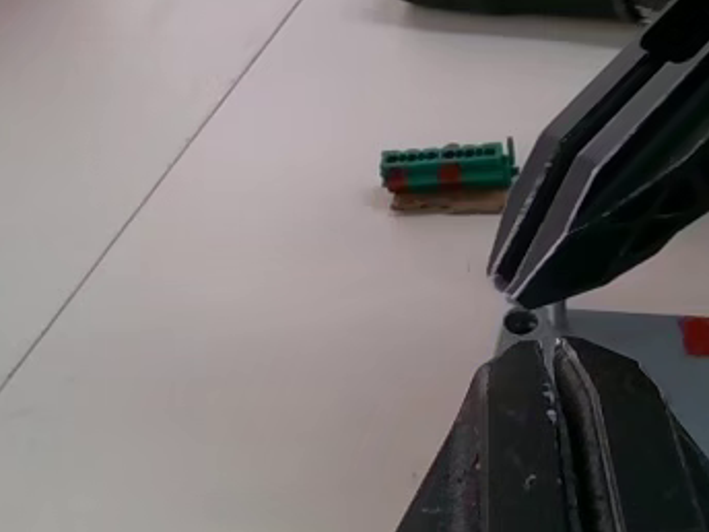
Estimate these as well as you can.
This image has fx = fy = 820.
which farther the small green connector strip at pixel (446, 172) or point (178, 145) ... point (178, 145)
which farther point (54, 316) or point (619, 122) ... point (54, 316)
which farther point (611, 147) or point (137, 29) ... point (137, 29)
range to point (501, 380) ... 8 centimeters
